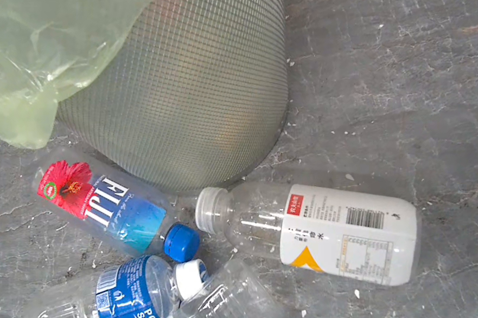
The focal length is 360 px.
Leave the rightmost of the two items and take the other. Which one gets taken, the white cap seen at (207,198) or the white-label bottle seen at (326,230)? The white cap
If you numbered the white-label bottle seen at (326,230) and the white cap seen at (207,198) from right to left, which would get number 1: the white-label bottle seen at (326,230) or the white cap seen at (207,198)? The white-label bottle
